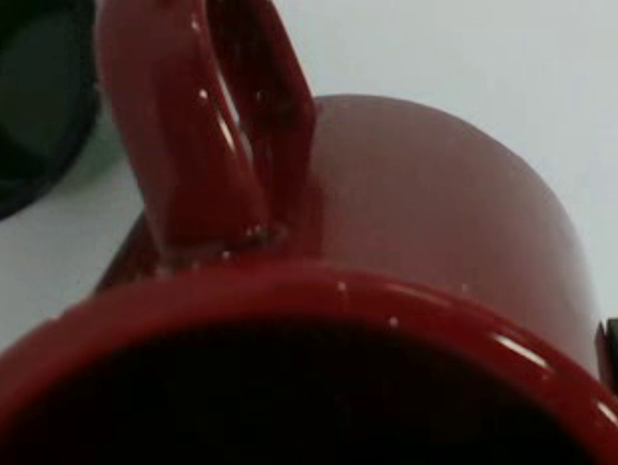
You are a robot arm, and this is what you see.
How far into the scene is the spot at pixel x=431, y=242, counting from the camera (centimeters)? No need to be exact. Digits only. 14
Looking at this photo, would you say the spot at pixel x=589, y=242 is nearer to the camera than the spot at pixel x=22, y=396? no
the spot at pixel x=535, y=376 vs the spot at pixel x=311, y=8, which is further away spot at pixel x=311, y=8
